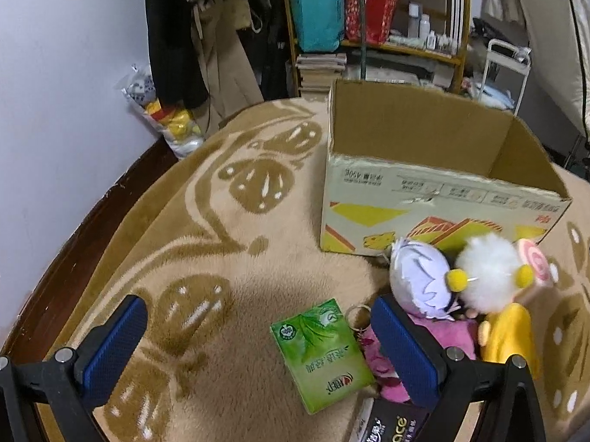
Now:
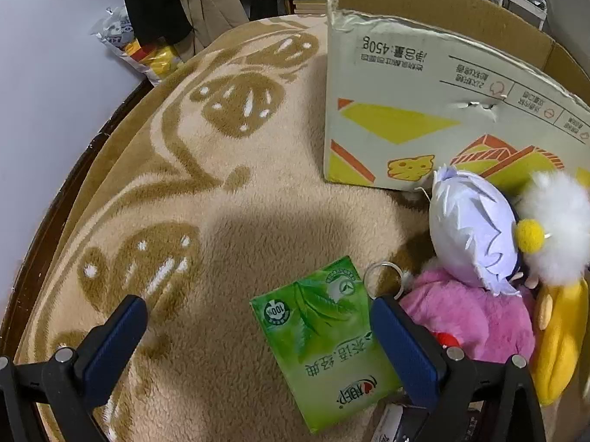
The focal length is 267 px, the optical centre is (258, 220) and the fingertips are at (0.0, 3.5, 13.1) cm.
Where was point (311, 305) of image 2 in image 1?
[309, 327]
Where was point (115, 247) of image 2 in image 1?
[160, 290]
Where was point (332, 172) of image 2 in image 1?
[326, 244]
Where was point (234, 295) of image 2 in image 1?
[256, 326]
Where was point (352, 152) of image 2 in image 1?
[339, 232]
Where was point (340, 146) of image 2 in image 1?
[331, 229]
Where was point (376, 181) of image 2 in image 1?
[356, 250]
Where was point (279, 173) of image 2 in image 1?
[288, 243]
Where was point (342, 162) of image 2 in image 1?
[333, 238]
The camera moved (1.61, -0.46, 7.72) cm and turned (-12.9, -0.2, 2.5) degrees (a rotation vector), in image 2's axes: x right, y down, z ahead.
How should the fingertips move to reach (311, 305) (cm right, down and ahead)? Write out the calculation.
Match in image 1: (309, 327)
Lens distortion: too large to triangulate
Depth ≈ 11.5 cm
Right of the camera ≈ 2.4 cm
Down from the camera ≈ 3.8 cm
Offset = (right, down, depth) - fingertips = (2.4, 3.8, 11.5) - (0.0, 3.5, 13.1) = (2.4, 0.3, -1.6) cm
If I closed now, would that point be between the fingertips? maybe
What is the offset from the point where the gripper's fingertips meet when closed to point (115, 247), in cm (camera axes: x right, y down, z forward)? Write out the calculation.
Match in image 1: (160, 290)
Lens distortion: too large to triangulate
Depth ≈ 19.5 cm
Right of the camera ≈ -11.7 cm
Down from the camera ≈ 2.3 cm
Offset = (right, down, depth) - fingertips = (-11.7, 2.3, 19.5) - (0.0, 3.5, 13.1) = (-11.7, -1.2, 6.4) cm
If I closed now, would that point be between the fingertips? no
